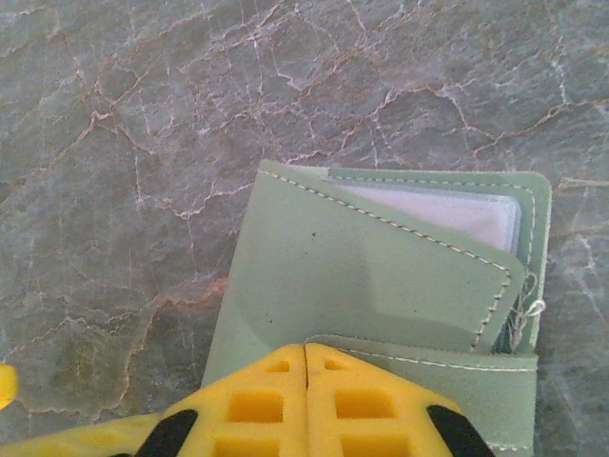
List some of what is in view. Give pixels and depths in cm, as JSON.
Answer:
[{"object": "pale panel", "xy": [438, 211], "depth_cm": 8.9}]

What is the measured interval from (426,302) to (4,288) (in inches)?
6.68

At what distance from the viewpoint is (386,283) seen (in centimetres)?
8.7

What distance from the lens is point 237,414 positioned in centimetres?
7.0

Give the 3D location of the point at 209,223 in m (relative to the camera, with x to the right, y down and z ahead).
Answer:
(-0.031, -0.001, 0.116)

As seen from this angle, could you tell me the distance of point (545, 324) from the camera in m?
0.079

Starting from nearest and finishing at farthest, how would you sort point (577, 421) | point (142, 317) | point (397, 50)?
point (577, 421), point (397, 50), point (142, 317)

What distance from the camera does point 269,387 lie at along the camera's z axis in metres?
0.072

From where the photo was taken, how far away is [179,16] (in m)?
0.131

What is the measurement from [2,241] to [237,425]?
0.516 ft

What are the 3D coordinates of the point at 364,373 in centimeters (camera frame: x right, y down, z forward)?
(1.2, 3.0, 7.6)

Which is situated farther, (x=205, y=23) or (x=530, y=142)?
(x=205, y=23)

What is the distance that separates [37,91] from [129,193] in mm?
77

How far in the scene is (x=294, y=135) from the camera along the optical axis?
0.352 feet

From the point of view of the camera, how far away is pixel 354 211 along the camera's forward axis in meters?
0.091

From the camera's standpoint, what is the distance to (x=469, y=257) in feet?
0.264

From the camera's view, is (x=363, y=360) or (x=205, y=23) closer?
(x=363, y=360)
